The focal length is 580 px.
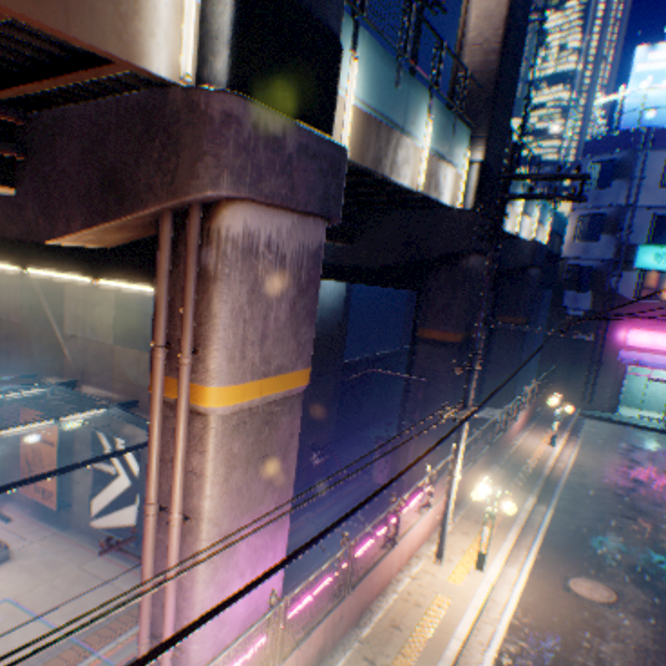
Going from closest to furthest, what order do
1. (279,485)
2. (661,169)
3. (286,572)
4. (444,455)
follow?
1. (279,485)
2. (444,455)
3. (286,572)
4. (661,169)

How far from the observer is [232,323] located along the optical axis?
886 centimetres

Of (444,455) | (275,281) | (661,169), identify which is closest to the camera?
(275,281)

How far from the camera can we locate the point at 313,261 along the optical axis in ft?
35.5

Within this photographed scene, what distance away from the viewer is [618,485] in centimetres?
2329

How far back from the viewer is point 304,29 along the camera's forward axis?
9412 mm

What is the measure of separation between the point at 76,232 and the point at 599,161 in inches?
1391

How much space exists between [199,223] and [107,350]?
16.6 m

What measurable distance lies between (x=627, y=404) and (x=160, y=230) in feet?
122

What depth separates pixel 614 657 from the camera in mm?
12054

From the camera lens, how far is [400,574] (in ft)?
44.8

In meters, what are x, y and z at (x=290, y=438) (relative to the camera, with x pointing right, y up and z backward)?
(-0.88, -2.11, -11.21)

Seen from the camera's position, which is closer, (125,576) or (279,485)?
(279,485)

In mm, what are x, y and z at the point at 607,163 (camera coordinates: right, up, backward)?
(15906, 9767, -37397)

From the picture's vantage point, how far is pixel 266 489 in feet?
35.0

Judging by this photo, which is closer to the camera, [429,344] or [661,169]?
[429,344]

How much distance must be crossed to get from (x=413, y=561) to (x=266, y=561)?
4812 mm

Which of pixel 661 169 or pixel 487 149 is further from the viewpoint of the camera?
pixel 661 169

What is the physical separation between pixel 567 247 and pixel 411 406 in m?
21.8

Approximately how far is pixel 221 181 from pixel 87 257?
4.39 meters

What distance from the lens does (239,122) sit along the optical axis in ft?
26.8

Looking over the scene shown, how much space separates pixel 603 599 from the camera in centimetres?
1437

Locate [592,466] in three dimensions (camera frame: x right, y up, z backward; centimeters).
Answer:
(1088, -578, -2551)
